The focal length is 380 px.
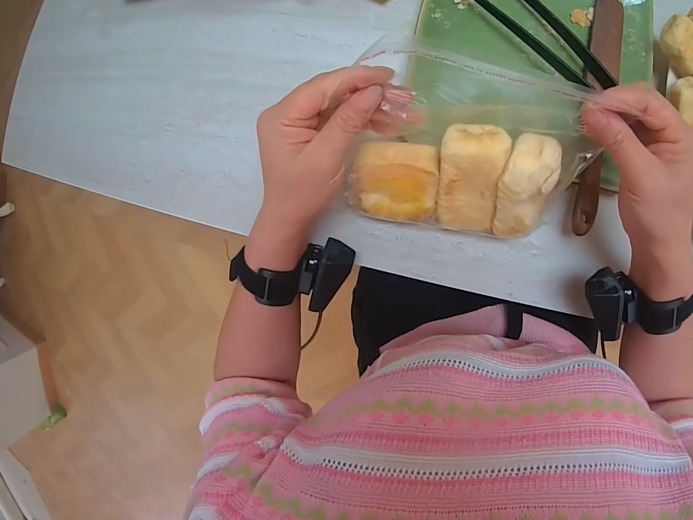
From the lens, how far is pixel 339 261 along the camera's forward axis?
0.331 meters

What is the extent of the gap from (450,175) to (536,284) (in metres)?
0.151

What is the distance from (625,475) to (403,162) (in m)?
0.258

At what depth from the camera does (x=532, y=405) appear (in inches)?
7.97

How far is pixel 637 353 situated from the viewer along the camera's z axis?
0.255 meters

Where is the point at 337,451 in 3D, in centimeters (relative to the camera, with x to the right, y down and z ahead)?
(-1.0, 11.5, 21.0)

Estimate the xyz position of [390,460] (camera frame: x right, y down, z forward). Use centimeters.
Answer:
(2.0, 11.4, 19.5)

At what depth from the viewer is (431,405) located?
218 mm

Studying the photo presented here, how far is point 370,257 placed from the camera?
1.146 ft

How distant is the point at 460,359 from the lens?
0.795 feet

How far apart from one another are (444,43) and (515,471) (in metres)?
0.332

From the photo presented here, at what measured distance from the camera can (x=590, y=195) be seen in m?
0.269

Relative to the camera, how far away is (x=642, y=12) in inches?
9.21

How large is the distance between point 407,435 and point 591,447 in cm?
11.0

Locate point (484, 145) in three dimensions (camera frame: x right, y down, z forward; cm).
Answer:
(9.3, -7.9, 23.9)

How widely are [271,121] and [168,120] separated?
21.7 centimetres

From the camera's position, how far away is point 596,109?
17.8 centimetres

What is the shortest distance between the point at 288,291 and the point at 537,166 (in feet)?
0.730
